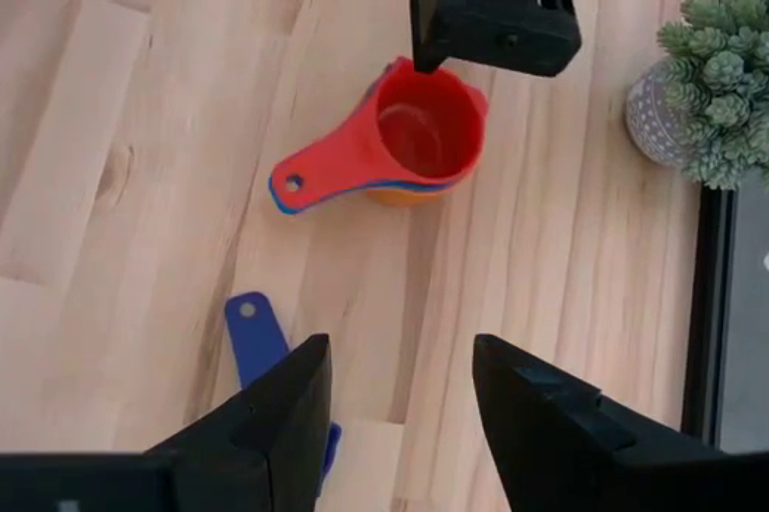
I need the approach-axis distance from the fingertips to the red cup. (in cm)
25.4
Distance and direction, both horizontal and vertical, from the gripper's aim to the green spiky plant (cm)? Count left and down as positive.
(-25.1, -7.3)
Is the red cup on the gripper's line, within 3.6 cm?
yes
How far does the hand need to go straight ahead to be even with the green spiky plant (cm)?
25.0
